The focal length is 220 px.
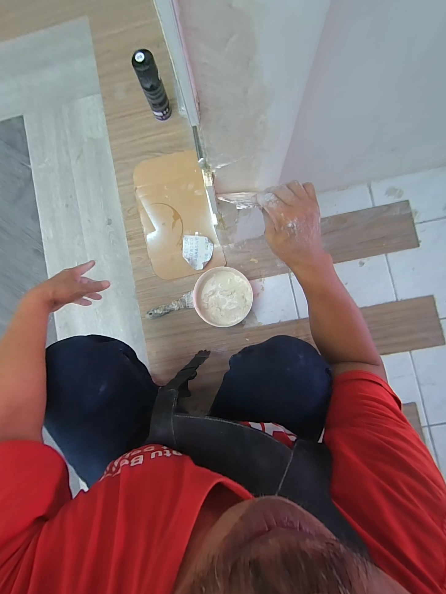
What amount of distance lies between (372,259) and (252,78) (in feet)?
2.134

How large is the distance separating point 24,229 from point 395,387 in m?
1.337

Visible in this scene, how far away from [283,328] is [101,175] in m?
0.806

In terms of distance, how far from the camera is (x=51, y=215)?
2.523 ft

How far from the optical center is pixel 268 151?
1.038 ft

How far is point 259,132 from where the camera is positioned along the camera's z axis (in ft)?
0.917

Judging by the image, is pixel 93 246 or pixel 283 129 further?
pixel 93 246

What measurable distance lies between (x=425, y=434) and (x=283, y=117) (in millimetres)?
907

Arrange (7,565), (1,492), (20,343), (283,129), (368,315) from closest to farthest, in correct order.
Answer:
(7,565) → (1,492) → (283,129) → (20,343) → (368,315)

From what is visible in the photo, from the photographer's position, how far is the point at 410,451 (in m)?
0.235

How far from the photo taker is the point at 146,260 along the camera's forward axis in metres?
0.742

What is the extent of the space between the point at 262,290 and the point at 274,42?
1.865ft

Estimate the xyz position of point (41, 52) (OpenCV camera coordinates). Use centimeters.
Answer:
(-64.8, -87.4, 78.7)

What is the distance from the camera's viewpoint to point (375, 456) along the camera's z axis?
228 millimetres

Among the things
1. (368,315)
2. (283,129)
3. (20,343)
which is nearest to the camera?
(283,129)

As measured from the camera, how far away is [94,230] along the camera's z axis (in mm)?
760

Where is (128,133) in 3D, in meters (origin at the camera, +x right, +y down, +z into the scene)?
(-0.327, -0.567, 0.763)

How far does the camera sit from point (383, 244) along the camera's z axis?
2.214 feet

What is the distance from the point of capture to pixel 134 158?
0.755 m

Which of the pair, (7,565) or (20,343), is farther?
(20,343)

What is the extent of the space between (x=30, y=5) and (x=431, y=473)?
163.6cm

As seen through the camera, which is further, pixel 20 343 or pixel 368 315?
pixel 368 315

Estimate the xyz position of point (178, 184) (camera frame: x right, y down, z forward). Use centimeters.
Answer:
(-14.9, -37.6, 73.5)
